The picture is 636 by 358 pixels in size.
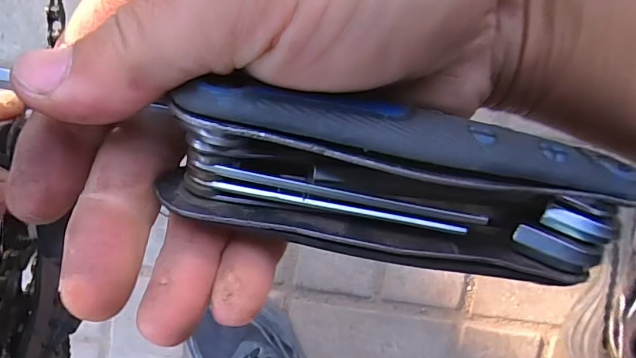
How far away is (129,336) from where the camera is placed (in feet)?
1.633

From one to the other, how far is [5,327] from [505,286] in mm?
479

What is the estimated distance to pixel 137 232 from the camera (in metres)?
0.104

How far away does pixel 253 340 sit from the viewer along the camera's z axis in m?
0.447

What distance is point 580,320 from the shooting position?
49.9cm

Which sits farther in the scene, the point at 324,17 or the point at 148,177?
the point at 148,177

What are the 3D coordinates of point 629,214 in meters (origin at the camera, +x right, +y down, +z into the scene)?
(0.301, 0.034, 0.468)

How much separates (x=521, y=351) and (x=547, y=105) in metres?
0.488

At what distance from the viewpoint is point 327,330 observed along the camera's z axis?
519mm

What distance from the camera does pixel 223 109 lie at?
0.095 meters

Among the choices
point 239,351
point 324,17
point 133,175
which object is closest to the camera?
point 324,17

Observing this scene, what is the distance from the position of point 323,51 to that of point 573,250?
3.25 inches

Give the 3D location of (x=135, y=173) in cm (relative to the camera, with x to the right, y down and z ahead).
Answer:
(-4.4, -0.1, 10.6)

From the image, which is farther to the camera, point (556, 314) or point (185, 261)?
point (556, 314)

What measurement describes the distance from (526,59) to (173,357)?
504 mm

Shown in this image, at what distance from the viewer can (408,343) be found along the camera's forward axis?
1.717ft

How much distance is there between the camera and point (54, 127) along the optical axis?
0.345 ft

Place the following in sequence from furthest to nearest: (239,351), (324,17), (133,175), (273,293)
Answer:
(273,293) > (239,351) > (133,175) > (324,17)

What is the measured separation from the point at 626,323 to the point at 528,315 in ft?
0.312

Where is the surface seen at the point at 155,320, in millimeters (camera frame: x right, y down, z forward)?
(-38, 33, 102)

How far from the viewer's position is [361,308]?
1.711 ft

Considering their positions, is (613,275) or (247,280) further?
(613,275)

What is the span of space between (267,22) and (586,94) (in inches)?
3.22
